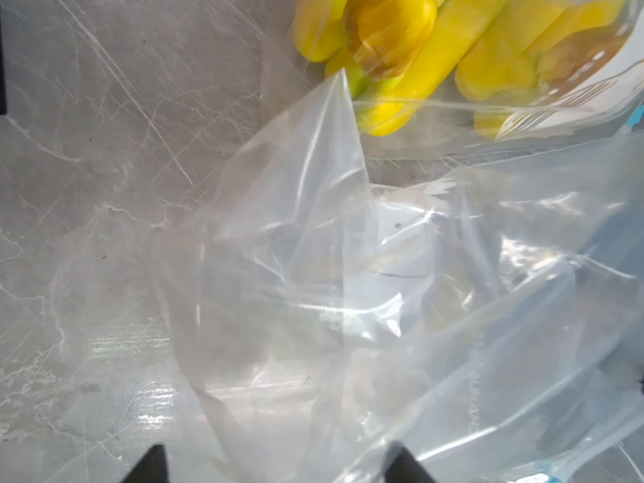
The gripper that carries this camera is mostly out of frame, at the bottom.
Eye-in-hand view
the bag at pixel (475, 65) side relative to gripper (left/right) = Right.
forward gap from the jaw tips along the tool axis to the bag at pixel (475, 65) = 6.9 inches.
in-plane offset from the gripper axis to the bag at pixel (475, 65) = 4.8 inches right / 4.0 inches up.
